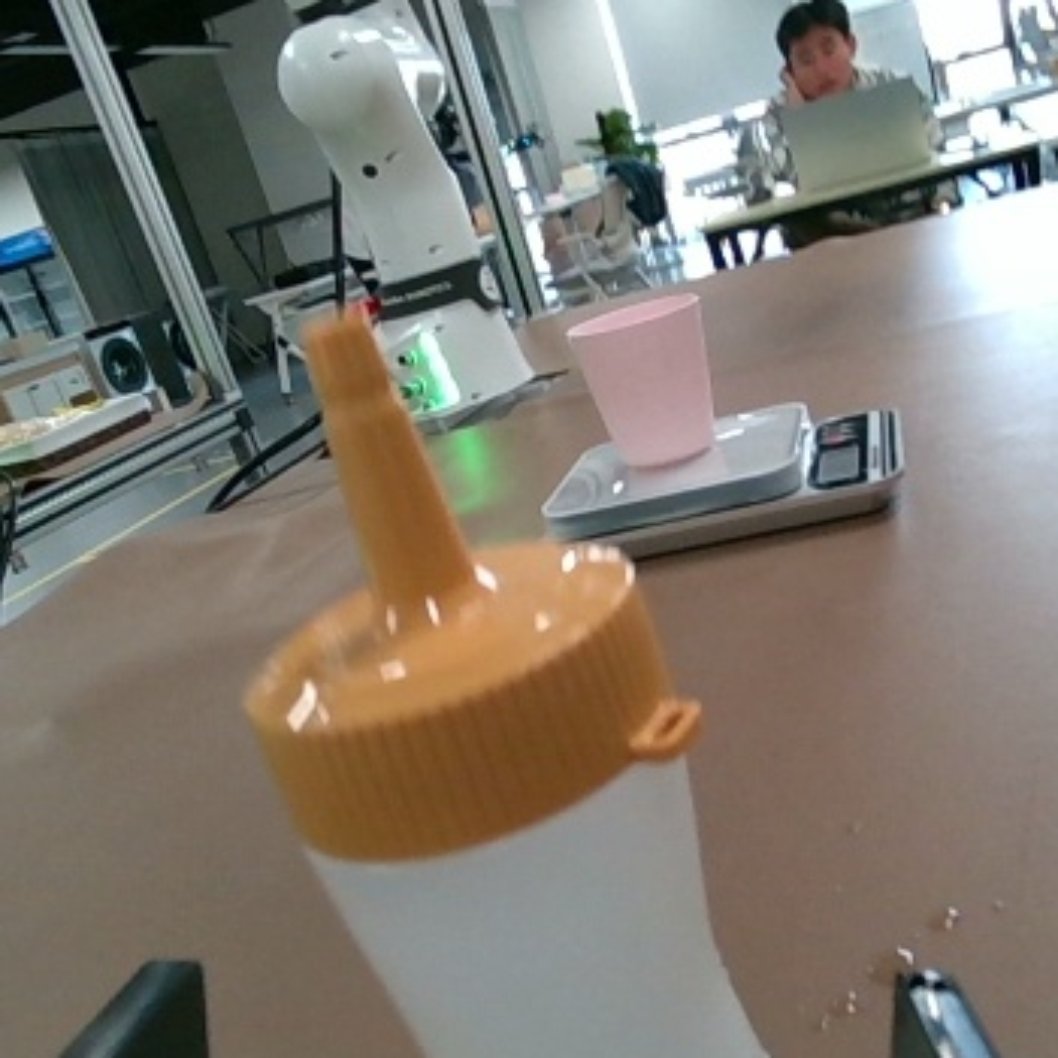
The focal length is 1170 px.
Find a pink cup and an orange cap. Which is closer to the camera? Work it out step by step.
Pink cup: at (639, 352), depth: about 63.2 cm
Orange cap: at (470, 696), depth: about 12.9 cm
Depths: 12.9 < 63.2
Closer to the camera: orange cap
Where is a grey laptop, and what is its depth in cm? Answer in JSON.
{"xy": [853, 137], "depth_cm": 269.0}
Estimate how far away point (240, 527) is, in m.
1.008
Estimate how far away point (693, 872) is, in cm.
15.6
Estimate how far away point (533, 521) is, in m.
0.780
